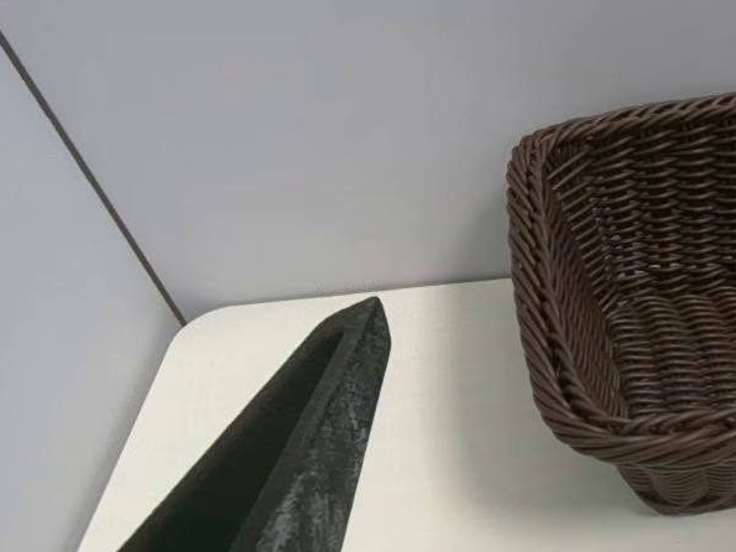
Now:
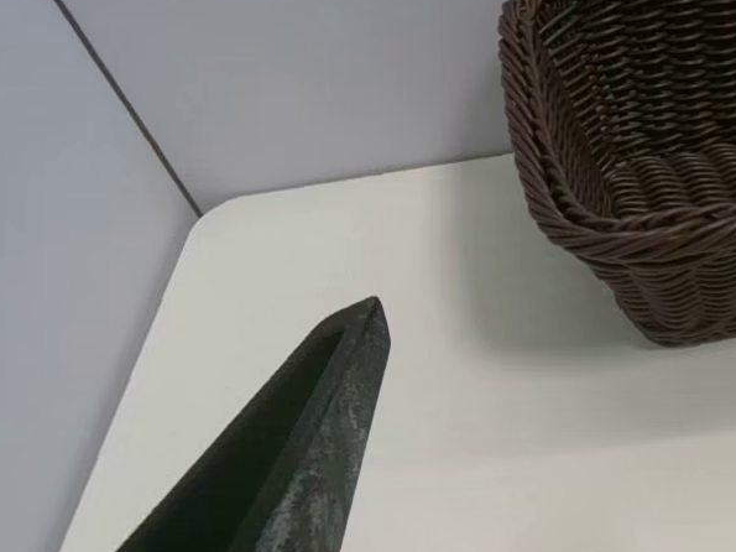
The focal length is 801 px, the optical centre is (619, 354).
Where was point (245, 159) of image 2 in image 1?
[234, 271]
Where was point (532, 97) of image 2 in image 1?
[541, 260]
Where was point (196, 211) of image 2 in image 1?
[178, 318]
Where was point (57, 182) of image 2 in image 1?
[34, 308]
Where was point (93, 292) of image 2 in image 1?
[63, 421]
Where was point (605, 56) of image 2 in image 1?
[614, 199]
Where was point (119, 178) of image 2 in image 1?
[100, 294]
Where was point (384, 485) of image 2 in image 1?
out of view
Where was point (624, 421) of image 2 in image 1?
out of view
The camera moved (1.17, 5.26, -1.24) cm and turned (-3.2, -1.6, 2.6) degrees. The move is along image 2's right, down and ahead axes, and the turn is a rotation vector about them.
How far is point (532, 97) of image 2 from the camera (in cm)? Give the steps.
In image 1: (541, 260)
Lens distortion: small
Corrected for the turn = (541, 260) rotated by (3.2, 1.6, -2.6) degrees = (558, 218)
Shift in y = 218 − 97 = 121 px
Pixels from centre = 218 − 354 = -136 px
Depth = (focal length × move down − pixels from centre × move ahead) ÷ shift = (801 × 5.26 − (-136) × (-1.24)) ÷ 121 = (4213.26 − 168.64) ÷ 121 = 4044.62 ÷ 121 = 33.4 cm
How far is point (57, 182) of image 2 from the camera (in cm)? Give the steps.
In image 1: (34, 308)
Lens distortion: too large to triangulate
Depth by eye ≈ 37.4 cm
